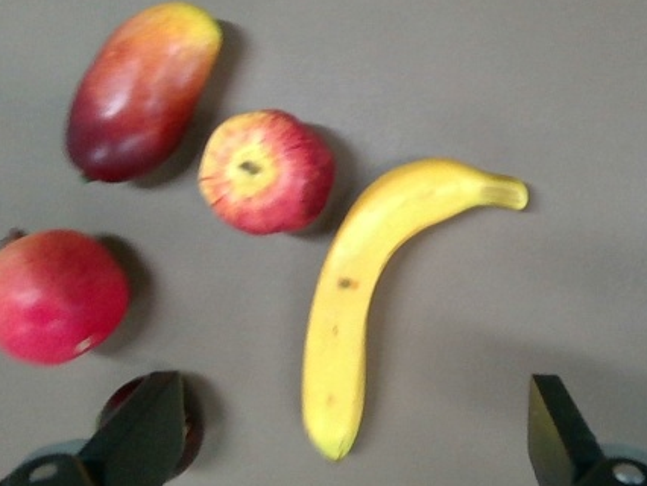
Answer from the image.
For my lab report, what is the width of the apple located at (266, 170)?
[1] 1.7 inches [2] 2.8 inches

2

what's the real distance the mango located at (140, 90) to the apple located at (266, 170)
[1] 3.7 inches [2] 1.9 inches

1

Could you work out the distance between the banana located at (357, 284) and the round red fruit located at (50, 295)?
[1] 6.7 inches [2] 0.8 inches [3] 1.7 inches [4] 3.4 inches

1

